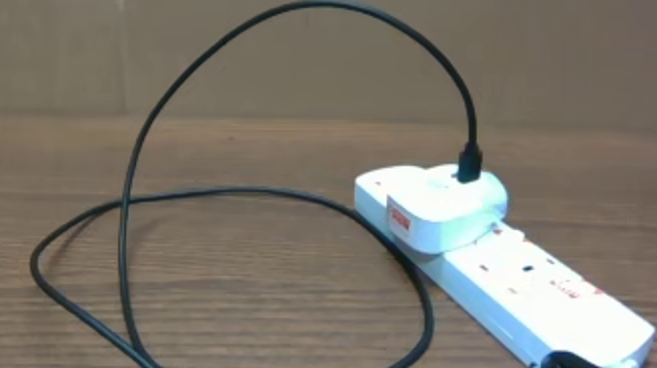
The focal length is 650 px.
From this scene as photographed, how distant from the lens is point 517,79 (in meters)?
0.63

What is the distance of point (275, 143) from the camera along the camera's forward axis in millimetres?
587

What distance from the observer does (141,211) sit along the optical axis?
47.4cm

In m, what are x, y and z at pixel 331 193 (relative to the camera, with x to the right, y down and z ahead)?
(0.000, 0.006, 0.516)

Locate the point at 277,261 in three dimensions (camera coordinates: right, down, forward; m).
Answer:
(-0.035, 0.051, 0.434)

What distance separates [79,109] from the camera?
62.7 cm

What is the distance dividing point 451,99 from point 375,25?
0.10 metres

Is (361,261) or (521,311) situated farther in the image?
(361,261)

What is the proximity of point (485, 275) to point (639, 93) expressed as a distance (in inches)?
13.49

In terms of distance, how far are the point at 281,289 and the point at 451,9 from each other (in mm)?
322

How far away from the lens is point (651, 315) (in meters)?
0.41

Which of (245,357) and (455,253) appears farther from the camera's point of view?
(455,253)

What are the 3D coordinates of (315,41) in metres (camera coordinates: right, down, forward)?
(-0.013, -0.134, 0.605)

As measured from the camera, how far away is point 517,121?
64.9 cm

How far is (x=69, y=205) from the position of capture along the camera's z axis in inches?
18.72

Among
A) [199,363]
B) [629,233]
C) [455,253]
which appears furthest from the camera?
[629,233]

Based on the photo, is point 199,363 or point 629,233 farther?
point 629,233

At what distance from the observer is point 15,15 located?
580 millimetres

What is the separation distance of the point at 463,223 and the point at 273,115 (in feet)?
0.93

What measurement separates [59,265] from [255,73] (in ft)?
0.93

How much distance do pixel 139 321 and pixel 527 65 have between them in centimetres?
42.8

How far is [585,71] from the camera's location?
0.63 meters

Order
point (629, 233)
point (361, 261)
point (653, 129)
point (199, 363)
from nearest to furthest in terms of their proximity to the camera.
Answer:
point (199, 363) → point (361, 261) → point (629, 233) → point (653, 129)
